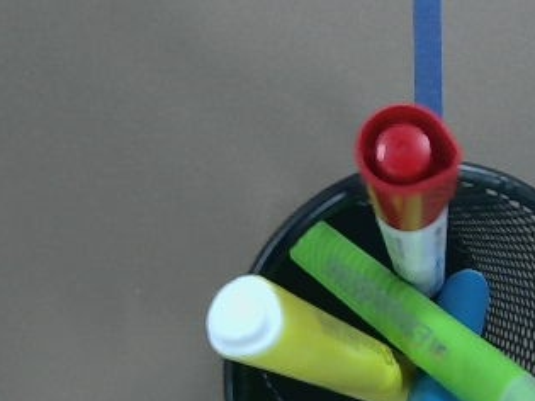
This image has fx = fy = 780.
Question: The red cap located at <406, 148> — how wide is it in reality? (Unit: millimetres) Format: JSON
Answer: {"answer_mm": 16}

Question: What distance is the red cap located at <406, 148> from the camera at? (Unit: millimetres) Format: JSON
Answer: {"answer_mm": 126}

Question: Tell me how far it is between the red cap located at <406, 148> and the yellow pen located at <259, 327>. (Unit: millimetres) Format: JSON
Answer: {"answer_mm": 45}

